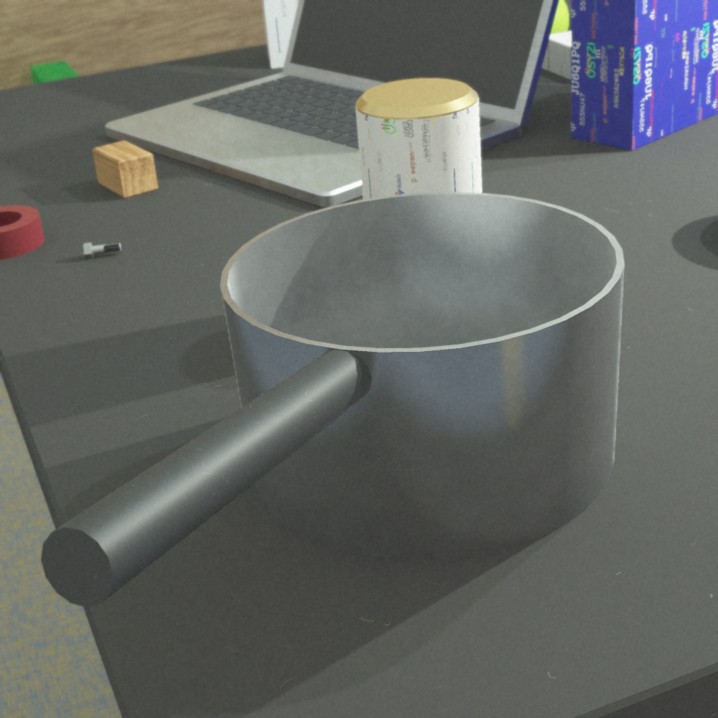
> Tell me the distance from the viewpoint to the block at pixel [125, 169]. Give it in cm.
It's roughly 90.8 cm from the lens.
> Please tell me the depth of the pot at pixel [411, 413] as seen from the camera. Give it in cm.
Around 46.0 cm.
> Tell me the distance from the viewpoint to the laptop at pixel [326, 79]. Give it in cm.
Around 113.0 cm.
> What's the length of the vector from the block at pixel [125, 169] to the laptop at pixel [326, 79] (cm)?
About 28.9 cm apart.
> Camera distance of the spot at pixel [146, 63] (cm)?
The camera is 422.9 cm from the spot at pixel [146, 63].
